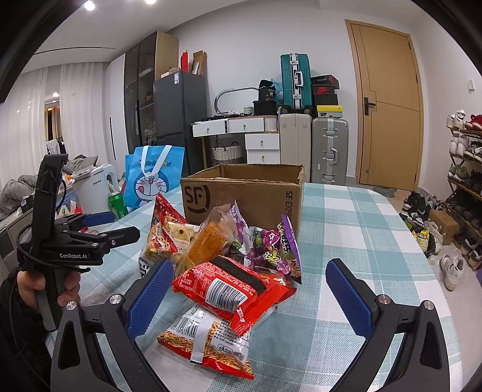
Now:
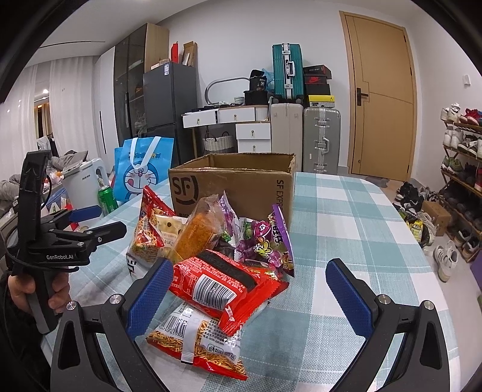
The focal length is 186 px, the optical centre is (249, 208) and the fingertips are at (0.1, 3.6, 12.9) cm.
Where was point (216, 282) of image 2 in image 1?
[228, 286]
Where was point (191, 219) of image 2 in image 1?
[204, 227]
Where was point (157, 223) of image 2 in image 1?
[169, 230]
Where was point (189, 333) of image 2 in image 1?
[200, 333]
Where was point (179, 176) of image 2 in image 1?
[192, 185]
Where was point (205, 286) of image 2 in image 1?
[217, 289]
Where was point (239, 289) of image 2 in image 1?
[250, 293]
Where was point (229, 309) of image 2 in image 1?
[240, 310]
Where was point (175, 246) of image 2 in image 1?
[187, 252]
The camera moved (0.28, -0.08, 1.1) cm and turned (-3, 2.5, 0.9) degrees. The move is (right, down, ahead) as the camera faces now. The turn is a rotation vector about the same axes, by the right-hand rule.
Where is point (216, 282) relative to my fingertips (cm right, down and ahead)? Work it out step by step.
In image 1: (228, 286)
Lens distortion: small
With the camera's turn undone = (228, 286) rotated by (3, -2.5, -0.9) degrees = (221, 276)
Disparity in y = 276 - 282 = -6 px, too small to triangulate
Depth by eye ≈ 12.1 cm
Right of the camera ≈ -2.3 cm
Down from the camera ≈ 5.2 cm
From the fingertips = (right, down, depth) - fingertips = (-2.3, 5.2, 12.1) - (0.1, 3.6, 12.9) = (-2.4, 1.6, -0.8) cm
Between the fingers? maybe
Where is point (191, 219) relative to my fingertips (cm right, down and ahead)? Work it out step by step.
In image 1: (204, 227)
Lens distortion: small
With the camera's turn undone = (204, 227) rotated by (3, -2.5, -0.9) degrees = (196, 218)
Disparity in x = 196 - 191 = 5 px, too small to triangulate
Depth by eye ≈ 19.5 cm
Right of the camera ≈ -6.3 cm
Down from the camera ≈ 1.2 cm
From the fingertips = (right, down, depth) - fingertips = (-6.3, 1.2, 19.5) - (0.1, 3.6, 12.9) = (-6.4, -2.4, 6.6) cm
Between the fingers? no
